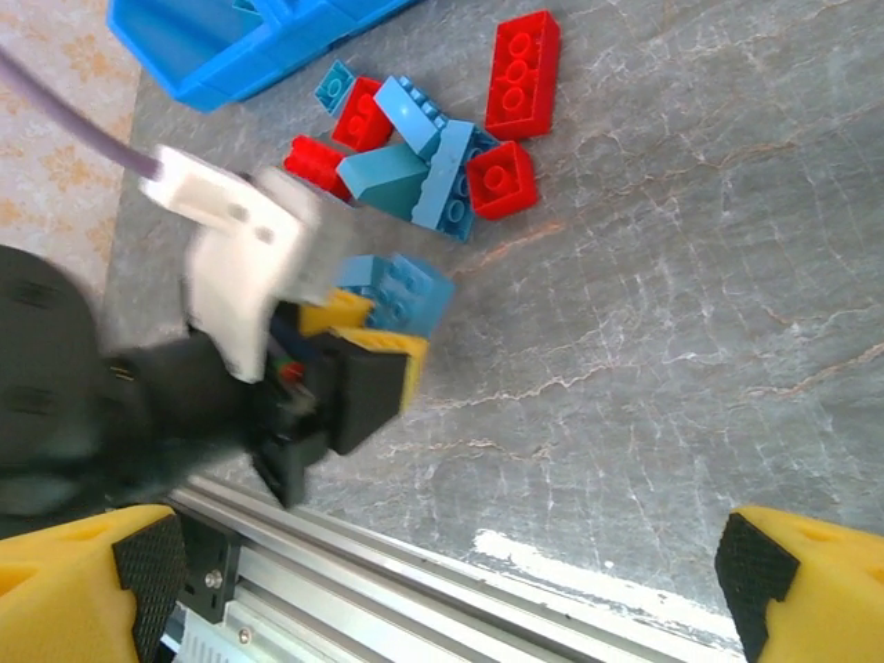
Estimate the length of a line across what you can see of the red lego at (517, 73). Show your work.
True size ≈ 3.7 cm
Opposite edges: (492, 71), (555, 78)
Size in pixels = √((555 - 492)² + (78 - 71)²) = 63 px
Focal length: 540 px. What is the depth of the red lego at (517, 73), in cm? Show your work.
Depth = focal length × true size / size in pixels = 540 × 3.7 / 63 = 31.7 cm
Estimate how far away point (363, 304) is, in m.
0.292
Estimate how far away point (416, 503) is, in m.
0.328
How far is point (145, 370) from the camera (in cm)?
19.7
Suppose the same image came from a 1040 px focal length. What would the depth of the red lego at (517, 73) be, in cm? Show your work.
Depth = focal length × true size / size in pixels = 1040 × 3.7 / 63 = 61.1 cm
